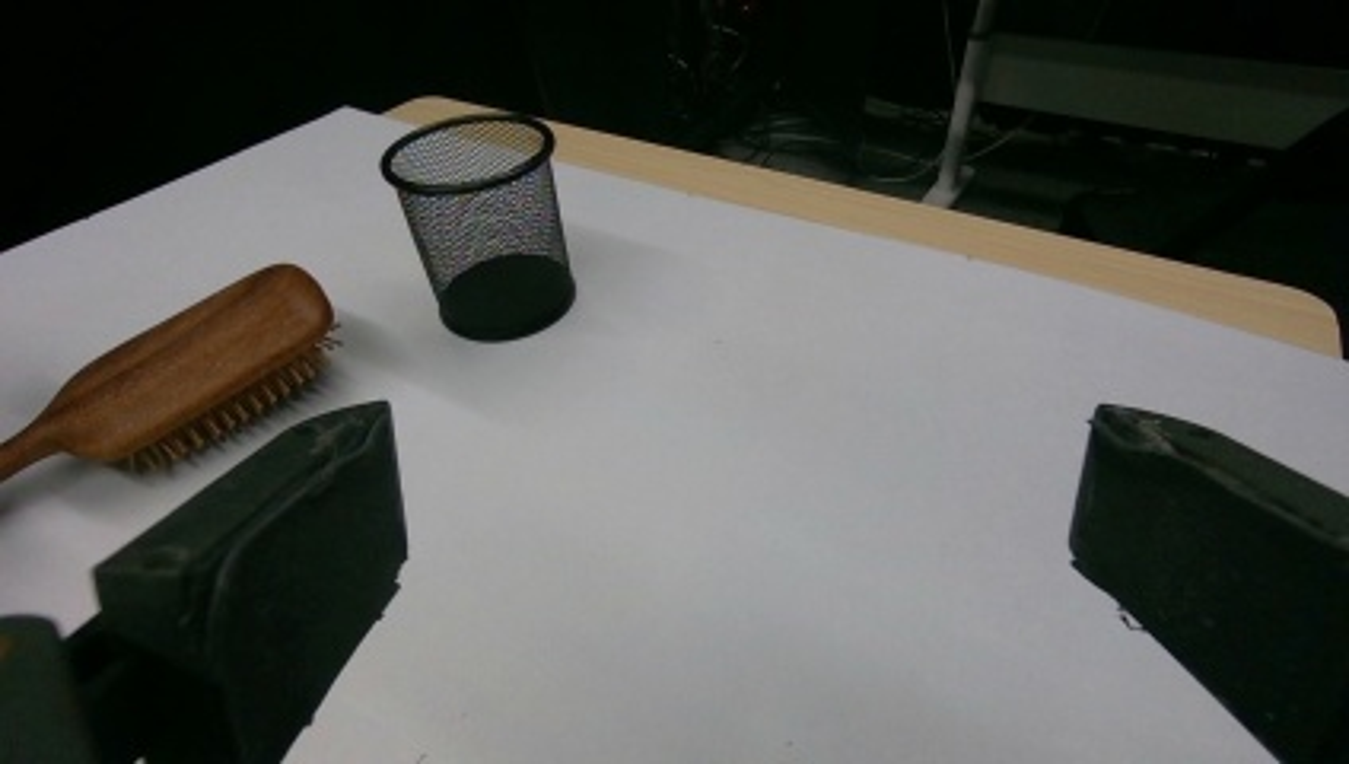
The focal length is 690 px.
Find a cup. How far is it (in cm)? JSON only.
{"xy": [478, 224], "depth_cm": 34.4}
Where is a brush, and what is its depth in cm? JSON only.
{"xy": [192, 367], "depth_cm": 33.2}
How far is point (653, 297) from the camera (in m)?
0.416
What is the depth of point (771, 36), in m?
1.962
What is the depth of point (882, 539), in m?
0.285
